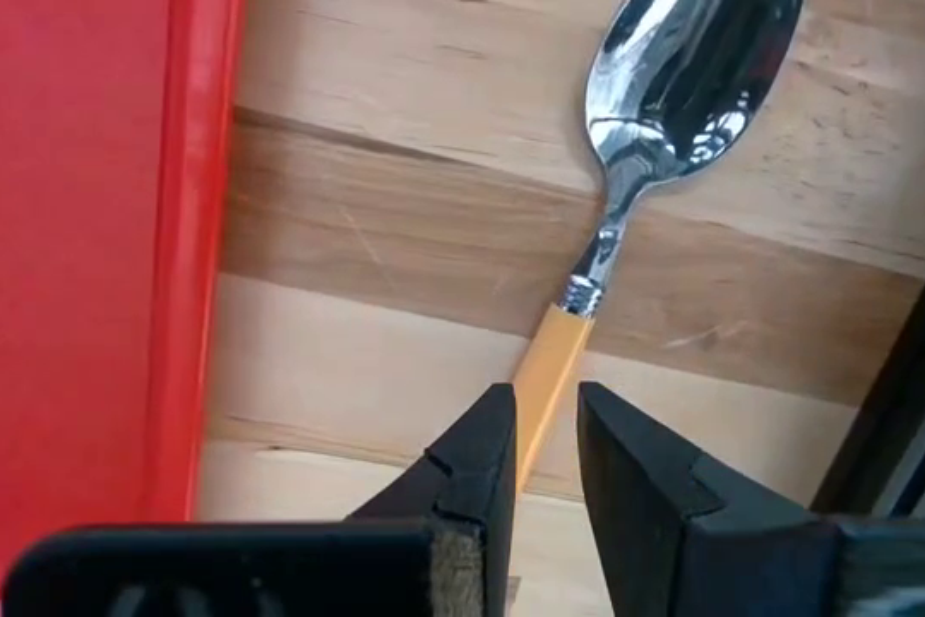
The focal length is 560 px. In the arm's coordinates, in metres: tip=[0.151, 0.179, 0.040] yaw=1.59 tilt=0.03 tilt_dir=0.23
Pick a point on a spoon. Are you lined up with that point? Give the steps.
Spoon: at (672, 107)
Going straight down, the gripper lands at: (532, 298)
Error right in the image ≈ 0.033 m
Error up in the image ≈ 0.052 m
Image right, in the arm's axes = (cos(yaw), sin(yaw)) = (cos(1.59), sin(1.59)) = (-0.019, 1.000)
Image up, in the arm's axes = (-sin(yaw), cos(yaw)) = (-1.000, -0.019)
Move = error right × image right + error up × image up = 0.033 × (-0.019, 1.000) + 0.052 × (-1.000, -0.019) = (-0.053, 0.032) m
Target = tip + move = (0.151, 0.179) + (-0.053, 0.032) = (0.098, 0.211) m
Distance to move = √((-0.053)² + 0.032²) = 0.062 m
Lined up (within 0.02 m)? 0.062 ≥ 0.02, so no
